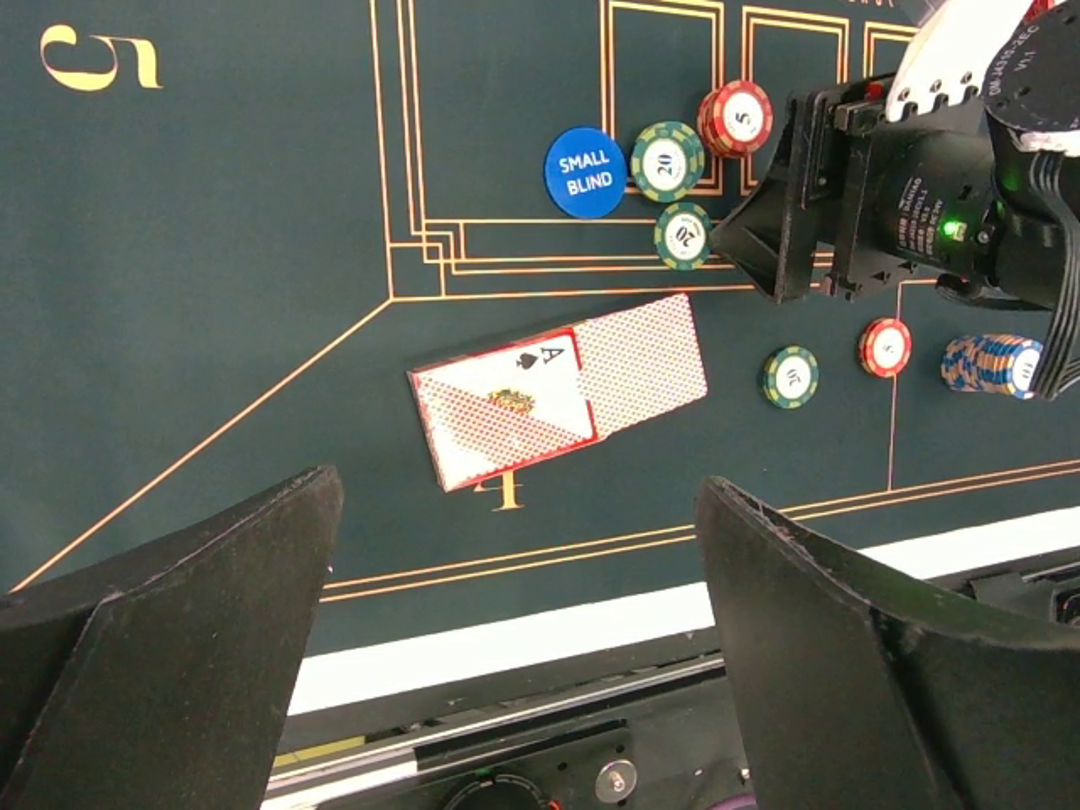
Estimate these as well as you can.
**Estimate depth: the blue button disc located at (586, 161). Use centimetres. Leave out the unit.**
36.4

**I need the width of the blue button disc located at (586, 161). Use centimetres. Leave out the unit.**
4.6

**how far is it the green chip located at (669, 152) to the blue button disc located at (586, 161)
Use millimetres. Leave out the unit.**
46

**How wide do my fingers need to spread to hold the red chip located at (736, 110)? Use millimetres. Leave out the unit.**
43

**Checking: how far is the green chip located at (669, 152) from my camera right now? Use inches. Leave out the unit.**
14.4

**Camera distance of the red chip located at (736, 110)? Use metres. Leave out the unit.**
0.375

